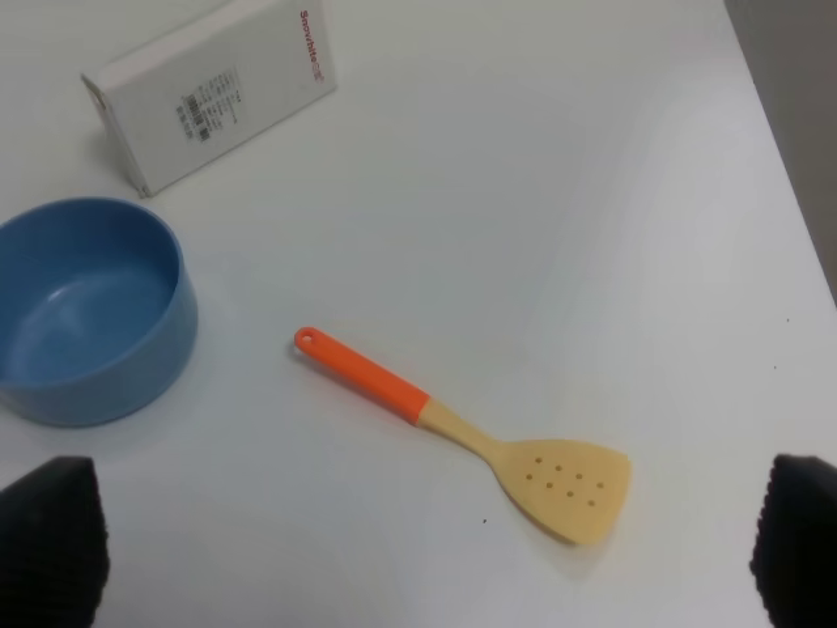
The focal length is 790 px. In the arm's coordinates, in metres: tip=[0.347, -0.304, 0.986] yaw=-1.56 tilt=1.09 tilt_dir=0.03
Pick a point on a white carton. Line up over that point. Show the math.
White carton: pixel (187, 97)
Spot straight below the gripper: below the picture
Error right in the picture ~ -0.133 m
Error up in the picture ~ 0.345 m
Picture right, in the arm's axes = (cos(yaw), sin(yaw)) = (cos(-1.56), sin(-1.56)) = (0.011, -1.000)
Picture up, in the arm's axes = (-sin(yaw), cos(yaw)) = (1.000, 0.011)
Move = error right * picture right + error up * picture up = -0.133 * (0.011, -1.000) + 0.345 * (1.000, 0.011) = (0.344, 0.137) m
Target = tip + move = (0.347, -0.304) + (0.344, 0.137) = (0.691, -0.167) m
Length of the move = sqrt(0.344**2 + 0.137**2) = 0.370 m
Lined up already (within 0.02 m)? 0.370 >= 0.02, so no
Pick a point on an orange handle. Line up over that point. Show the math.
Orange handle: pixel (318, 346)
Spot straight below the gripper: below the picture
Error right in the picture ~ -0.053 m
Error up in the picture ~ 0.194 m
Picture right, in the arm's axes = (cos(yaw), sin(yaw)) = (cos(-1.56), sin(-1.56)) = (0.011, -1.000)
Picture up, in the arm's axes = (-sin(yaw), cos(yaw)) = (1.000, 0.011)
Move = error right * picture right + error up * picture up = -0.053 * (0.011, -1.000) + 0.194 * (1.000, 0.011) = (0.193, 0.055) m
Target = tip + move = (0.347, -0.304) + (0.193, 0.055) = (0.540, -0.249) m
Length of the move = sqrt(0.193**2 + 0.055**2) = 0.201 m
Lined up already (within 0.02 m)? 0.201 >= 0.02, so no
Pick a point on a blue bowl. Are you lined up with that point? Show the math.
Blue bowl: pixel (97, 297)
Spot straight below the gripper: below the picture
Error right in the picture ~ -0.178 m
Error up in the picture ~ 0.241 m
Picture right, in the arm's axes = (cos(yaw), sin(yaw)) = (cos(-1.56), sin(-1.56)) = (0.011, -1.000)
Picture up, in the arm's axes = (-sin(yaw), cos(yaw)) = (1.000, 0.011)
Move = error right * picture right + error up * picture up = -0.178 * (0.011, -1.000) + 0.241 * (1.000, 0.011) = (0.239, 0.181) m
Target = tip + move = (0.347, -0.304) + (0.239, 0.181) = (0.586, -0.123) m
Length of the move = sqrt(0.239**2 + 0.181**2) = 0.300 m
Lined up (within 0.02 m)? 0.300 >= 0.02, so no
